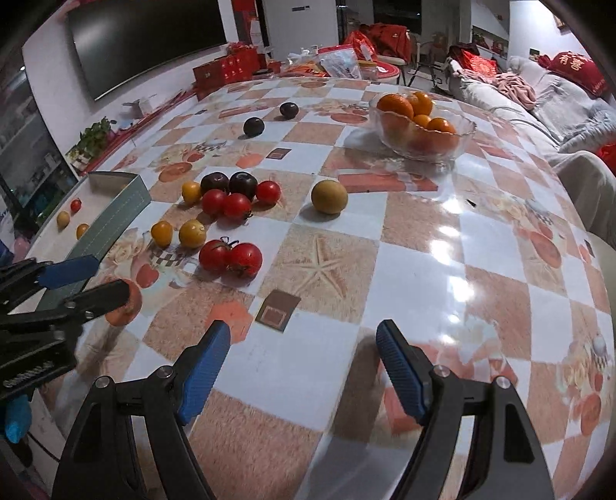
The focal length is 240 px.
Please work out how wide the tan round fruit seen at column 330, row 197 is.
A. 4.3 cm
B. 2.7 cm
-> B
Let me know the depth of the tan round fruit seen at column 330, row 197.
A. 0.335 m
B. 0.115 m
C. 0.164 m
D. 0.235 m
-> C
